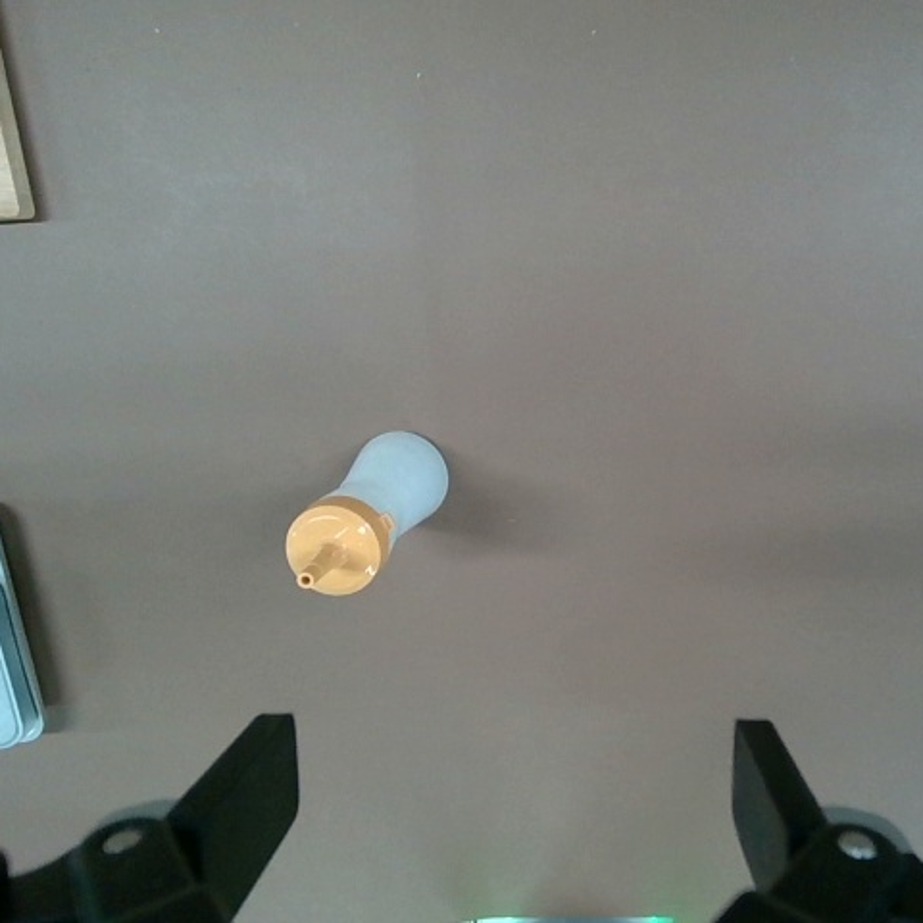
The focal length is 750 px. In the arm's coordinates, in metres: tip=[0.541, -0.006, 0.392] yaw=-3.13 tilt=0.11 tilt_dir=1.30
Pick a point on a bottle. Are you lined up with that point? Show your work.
Bottle: pixel (341, 539)
Where the gripper would land: (566, 427)
Error right in the image ≈ -0.117 m
Error up in the image ≈ -0.033 m
Image right, in the arm's axes = (cos(yaw), sin(yaw)) = (cos(-3.13), sin(-3.13)) = (-1.000, -0.012)
Image up, in the arm's axes = (-sin(yaw), cos(yaw)) = (0.012, -1.000)
Move = error right × image right + error up × image up = -0.117 × (-1.000, -0.012) + (-0.033) × (0.012, -1.000) = (0.117, 0.034) m
Target = tip + move = (0.541, -0.006) + (0.117, 0.034) = (0.658, 0.028) m
Length of the move = √(0.117² + 0.034²) = 0.122 m
Lined up (within 0.02 m)? 0.122 ≥ 0.02, so no
